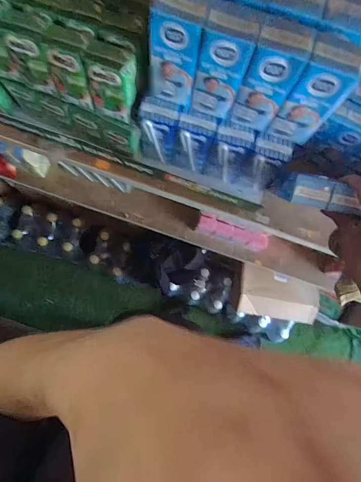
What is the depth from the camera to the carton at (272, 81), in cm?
33.2
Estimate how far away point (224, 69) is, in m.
0.32
